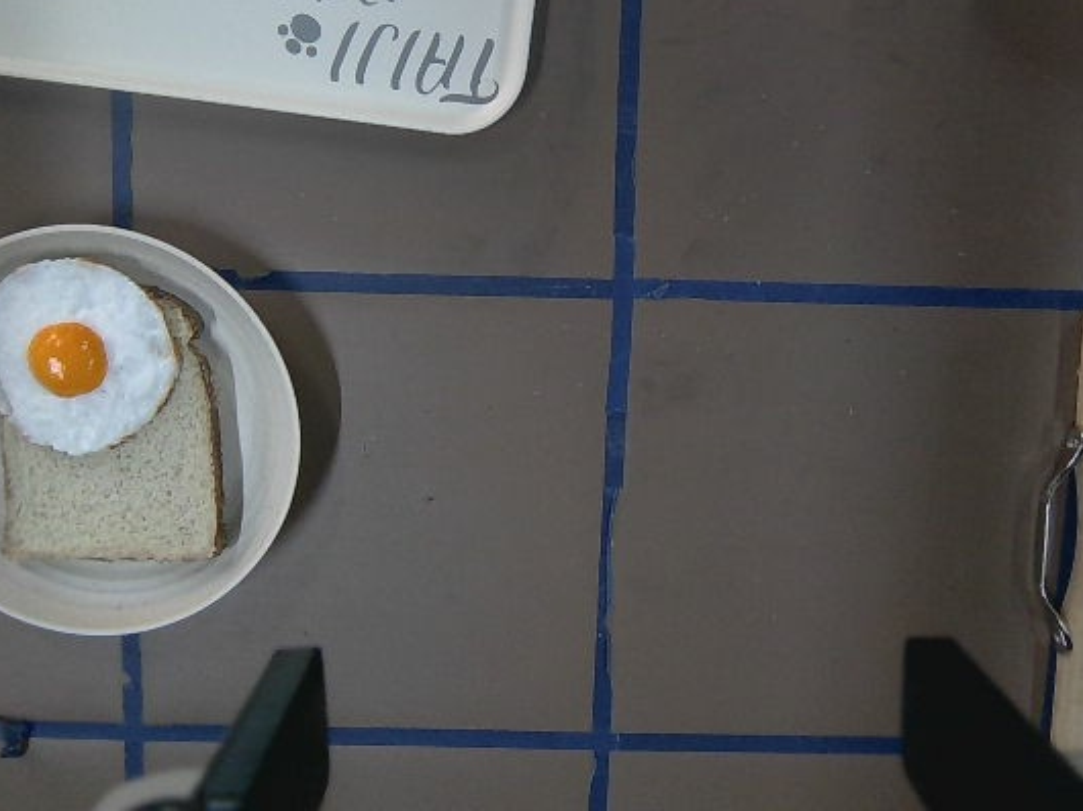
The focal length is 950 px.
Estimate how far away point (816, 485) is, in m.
0.479
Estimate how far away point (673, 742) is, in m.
0.496
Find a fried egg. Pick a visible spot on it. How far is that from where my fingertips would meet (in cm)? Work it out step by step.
Where the fingertips would meet: pixel (607, 662), depth ~ 16.0 cm
Fried egg: pixel (76, 350), depth ~ 43.8 cm
Ahead = object depth - fingertip depth = 43.8 - 16.0 = 27.8 cm
Right of the fingertips ~ -22.4 cm
Down from the fingertips ~ -4.4 cm
Straight-line distance = sqrt(ahead**2 + right**2 + down**2) = sqrt(27.8**2 + (-22.4)**2 + (-4.4)**2) = 36.0 cm
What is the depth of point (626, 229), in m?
0.463
